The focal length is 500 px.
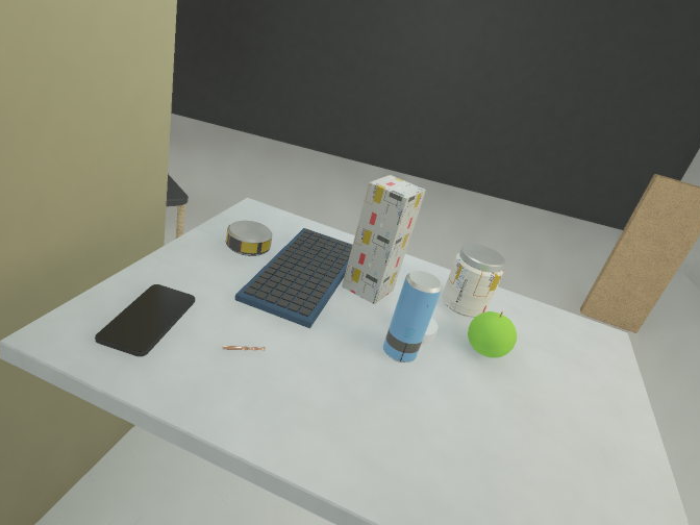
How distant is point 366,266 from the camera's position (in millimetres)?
848

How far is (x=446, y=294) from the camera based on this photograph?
909mm

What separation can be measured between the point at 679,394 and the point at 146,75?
2.528m

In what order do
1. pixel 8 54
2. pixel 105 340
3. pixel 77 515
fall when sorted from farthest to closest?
pixel 77 515, pixel 8 54, pixel 105 340

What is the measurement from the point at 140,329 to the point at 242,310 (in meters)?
0.156

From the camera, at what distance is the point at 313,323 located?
768mm

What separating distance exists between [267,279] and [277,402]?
25.8 centimetres

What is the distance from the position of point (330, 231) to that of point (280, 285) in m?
0.292

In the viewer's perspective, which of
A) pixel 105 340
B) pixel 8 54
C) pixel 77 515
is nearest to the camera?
pixel 105 340

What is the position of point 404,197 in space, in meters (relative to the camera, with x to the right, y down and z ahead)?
(0.084, -0.101, 0.771)

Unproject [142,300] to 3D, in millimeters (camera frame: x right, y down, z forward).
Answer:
(-304, 56, 713)

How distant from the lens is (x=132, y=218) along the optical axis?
1.125m

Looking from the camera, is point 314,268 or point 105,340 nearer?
point 105,340

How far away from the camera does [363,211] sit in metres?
0.818

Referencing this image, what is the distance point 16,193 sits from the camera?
806 millimetres

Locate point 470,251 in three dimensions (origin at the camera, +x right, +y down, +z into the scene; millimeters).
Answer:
(211, -19, 878)

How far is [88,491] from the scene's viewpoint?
1.275 metres

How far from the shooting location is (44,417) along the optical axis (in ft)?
3.510

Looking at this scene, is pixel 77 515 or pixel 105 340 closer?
pixel 105 340

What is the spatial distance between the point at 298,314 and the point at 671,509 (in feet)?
1.769

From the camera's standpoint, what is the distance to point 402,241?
84.1cm

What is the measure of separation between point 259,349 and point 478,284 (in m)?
0.397
